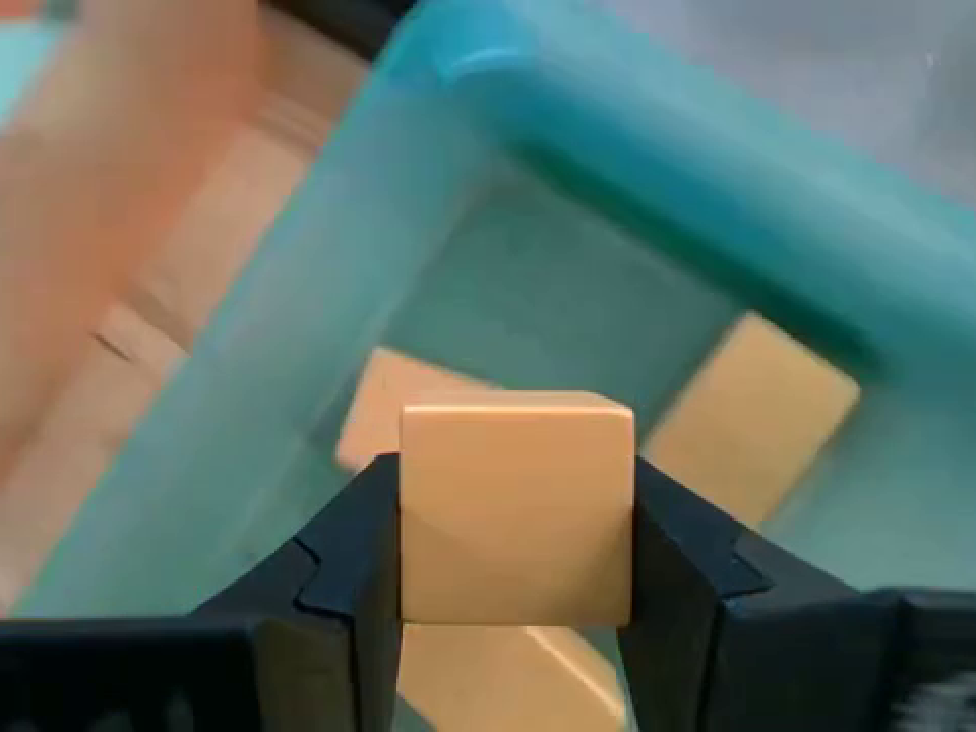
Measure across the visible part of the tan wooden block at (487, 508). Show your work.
Physical size ≈ 2.9 cm
Edge pixels: (401, 508), (631, 508)
Size in the image = 631 - 401 = 230 px
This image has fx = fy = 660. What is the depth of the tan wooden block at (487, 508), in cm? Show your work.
Depth = focal length · physical size / size in the image = 660 · 2.9 / 230 = 8.3 cm
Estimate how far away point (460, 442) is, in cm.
8.2
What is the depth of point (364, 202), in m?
0.187
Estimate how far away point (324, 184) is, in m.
0.190
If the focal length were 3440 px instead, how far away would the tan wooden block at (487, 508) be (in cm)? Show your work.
Depth = focal length · physical size / size in the image = 3440 · 2.9 / 230 = 43.4 cm
